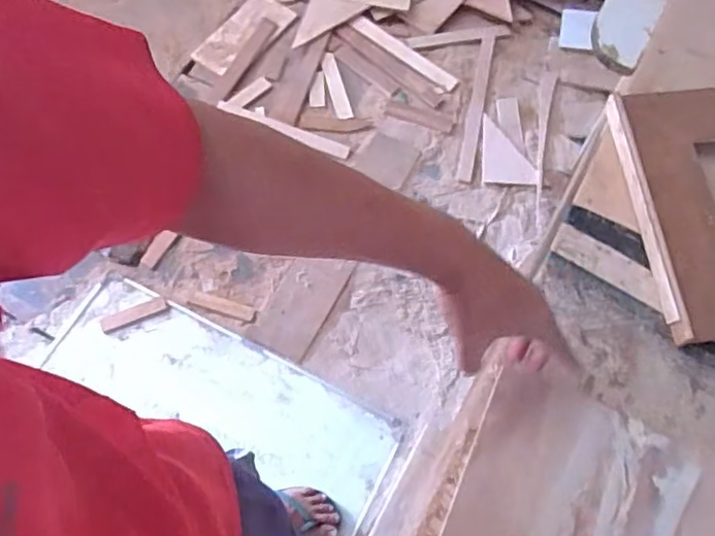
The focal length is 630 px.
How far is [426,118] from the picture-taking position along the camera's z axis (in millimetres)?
1650

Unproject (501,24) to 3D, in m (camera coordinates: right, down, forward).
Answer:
(0.408, -0.689, 1.750)

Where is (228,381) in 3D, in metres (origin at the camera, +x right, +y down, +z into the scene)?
(-0.288, 0.255, 1.411)

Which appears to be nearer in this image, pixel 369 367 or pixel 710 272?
pixel 710 272

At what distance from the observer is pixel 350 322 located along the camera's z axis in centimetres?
145.2

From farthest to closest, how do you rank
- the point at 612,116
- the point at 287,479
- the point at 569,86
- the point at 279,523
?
the point at 569,86 > the point at 287,479 > the point at 279,523 > the point at 612,116

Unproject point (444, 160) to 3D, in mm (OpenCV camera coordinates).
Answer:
(226, -280, 1618)

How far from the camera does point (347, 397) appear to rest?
138.7cm

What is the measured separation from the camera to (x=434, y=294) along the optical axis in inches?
58.85

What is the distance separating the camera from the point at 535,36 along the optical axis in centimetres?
175.2

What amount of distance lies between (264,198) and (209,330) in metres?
1.08

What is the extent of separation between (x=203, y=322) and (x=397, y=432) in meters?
0.51

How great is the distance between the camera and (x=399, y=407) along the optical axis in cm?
137.3

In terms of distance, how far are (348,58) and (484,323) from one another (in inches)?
54.21

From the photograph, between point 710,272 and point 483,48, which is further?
point 483,48

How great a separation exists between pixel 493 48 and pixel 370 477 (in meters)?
1.17

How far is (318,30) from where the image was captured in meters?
1.76

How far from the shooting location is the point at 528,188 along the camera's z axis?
155.8 cm

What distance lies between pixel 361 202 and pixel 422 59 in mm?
1381

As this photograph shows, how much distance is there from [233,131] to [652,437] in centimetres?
43.0

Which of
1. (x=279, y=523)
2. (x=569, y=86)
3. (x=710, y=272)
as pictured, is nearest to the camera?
(x=710, y=272)

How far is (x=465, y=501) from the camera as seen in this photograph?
0.53 m
